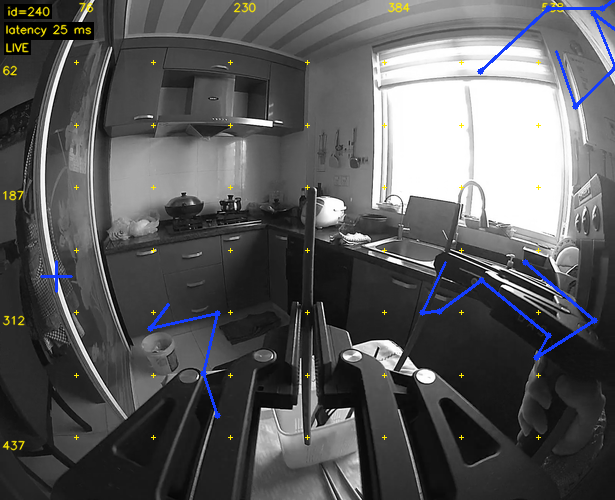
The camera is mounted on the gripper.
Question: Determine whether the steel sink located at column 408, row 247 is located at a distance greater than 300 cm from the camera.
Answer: nope

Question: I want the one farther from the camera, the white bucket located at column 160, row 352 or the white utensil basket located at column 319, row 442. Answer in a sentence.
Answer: From the camera's viewpoint, the farther of the white bucket located at column 160, row 352 and the white utensil basket located at column 319, row 442 is the white bucket.

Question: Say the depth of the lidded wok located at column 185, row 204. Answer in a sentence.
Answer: From where the picture was taken, the lidded wok located at column 185, row 204 is about 155 cm away.

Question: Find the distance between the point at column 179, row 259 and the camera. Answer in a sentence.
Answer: The range from the camera to the point at column 179, row 259 is 148 cm.

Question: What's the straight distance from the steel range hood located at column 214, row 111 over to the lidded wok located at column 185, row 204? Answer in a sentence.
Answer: The lidded wok located at column 185, row 204 lies at a distance from the steel range hood located at column 214, row 111 of about 78 cm.

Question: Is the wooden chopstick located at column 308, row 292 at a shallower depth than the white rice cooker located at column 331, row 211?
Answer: yep

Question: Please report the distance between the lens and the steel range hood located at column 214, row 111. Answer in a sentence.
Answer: From the lens, the steel range hood located at column 214, row 111 is about 154 cm away.

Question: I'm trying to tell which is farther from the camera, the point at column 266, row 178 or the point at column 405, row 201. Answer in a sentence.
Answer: Between the point at column 266, row 178 and the point at column 405, row 201, the one lying at greater depth is the point at column 266, row 178.

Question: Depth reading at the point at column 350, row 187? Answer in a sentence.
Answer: The point at column 350, row 187 sits 183 cm from the camera.

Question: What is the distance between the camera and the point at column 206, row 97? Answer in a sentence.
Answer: The camera is separated from the point at column 206, row 97 by 146 cm.

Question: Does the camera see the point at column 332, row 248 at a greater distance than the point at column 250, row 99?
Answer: nope

